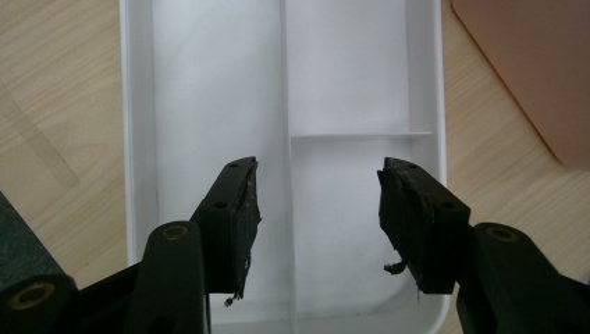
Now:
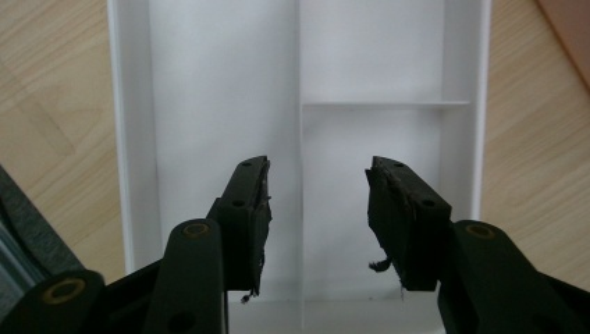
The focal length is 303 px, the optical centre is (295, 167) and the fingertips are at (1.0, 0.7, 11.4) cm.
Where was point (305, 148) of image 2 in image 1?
[294, 172]
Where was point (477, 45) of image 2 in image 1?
[434, 85]
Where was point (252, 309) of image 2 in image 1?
[245, 327]
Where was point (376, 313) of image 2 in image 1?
[365, 327]
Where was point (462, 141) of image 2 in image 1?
[429, 166]
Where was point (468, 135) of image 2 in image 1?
[433, 161]
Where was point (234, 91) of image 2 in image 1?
[228, 121]
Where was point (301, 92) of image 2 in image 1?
[289, 122]
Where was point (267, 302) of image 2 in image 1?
[261, 321]
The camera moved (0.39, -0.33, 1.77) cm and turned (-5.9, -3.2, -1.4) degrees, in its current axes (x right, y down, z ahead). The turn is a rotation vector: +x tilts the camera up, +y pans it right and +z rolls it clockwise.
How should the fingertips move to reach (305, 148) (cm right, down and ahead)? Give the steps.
In image 1: (294, 172)
Lens distortion: small
With the camera's turn undone = (294, 172) rotated by (5.9, 3.2, 1.4) degrees = (311, 141)
Parallax in y = 141 - 148 = -7 px, too small to triangulate
Estimated depth ~ 15.8 cm
Right of the camera = (x - centre x) * depth / focal length = (305 - 295) * 15.8 / 303 = 0.5 cm
Down from the camera = (y - centre y) * depth / focal length = (148 - 167) * 15.8 / 303 = -1.0 cm
From the fingertips = (right, down, depth) - fingertips = (0.5, -1.0, 15.8) - (1.0, 0.7, 11.4) = (-0.5, -1.7, 4.4) cm
Between the fingers? no
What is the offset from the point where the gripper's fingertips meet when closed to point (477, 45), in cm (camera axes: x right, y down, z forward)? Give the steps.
In image 1: (434, 85)
Lens distortion: small
With the camera's turn undone = (434, 85) rotated by (5.9, 3.2, 1.4) degrees = (463, 51)
Parallax in x = 463 - 477 = -14 px
Pixels from centre = 463 - 295 = 168 px
Depth = (focal length * move right - pixels from centre * move ahead) / parallax = (303 * 0.39 - 168 * 1.77) / (-14) = (118.17 - 297.36) / (-14) = -179.19 / (-14) = 12.8 cm
Right of the camera = (x - centre x) * depth / focal length = (477 - 295) * 12.8 / 303 = 7.7 cm
Down from the camera = (y - centre y) * depth / focal length = (45 - 167) * 12.8 / 303 = -5.2 cm
From the fingertips = (right, down, depth) - fingertips = (7.7, -5.2, 12.8) - (1.0, 0.7, 11.4) = (6.7, -5.9, 1.4) cm
Between the fingers? no
